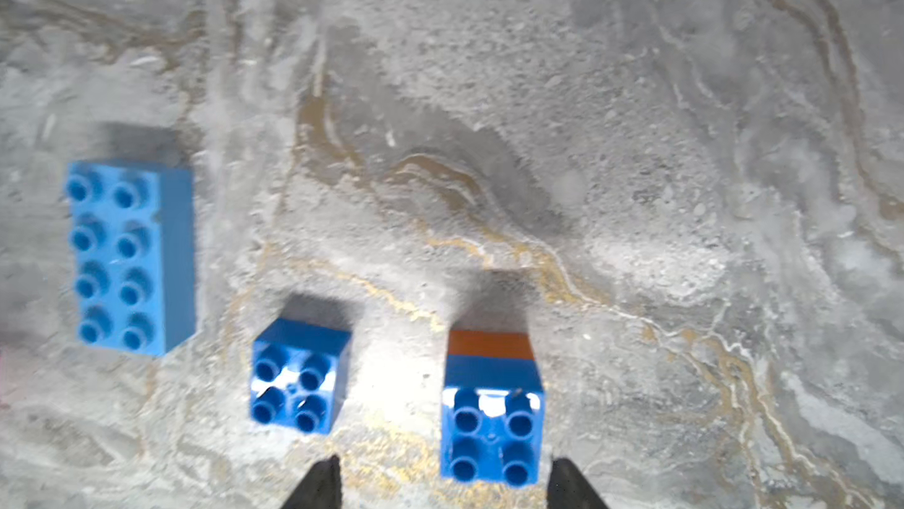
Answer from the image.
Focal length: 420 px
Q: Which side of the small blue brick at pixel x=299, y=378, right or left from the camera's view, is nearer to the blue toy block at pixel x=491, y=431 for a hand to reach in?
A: right
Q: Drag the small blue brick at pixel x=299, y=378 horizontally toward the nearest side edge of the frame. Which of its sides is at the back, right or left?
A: right
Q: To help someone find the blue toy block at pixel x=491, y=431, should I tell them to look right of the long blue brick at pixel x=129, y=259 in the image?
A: yes
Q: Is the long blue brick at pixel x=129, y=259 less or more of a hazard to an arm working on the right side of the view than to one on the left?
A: less
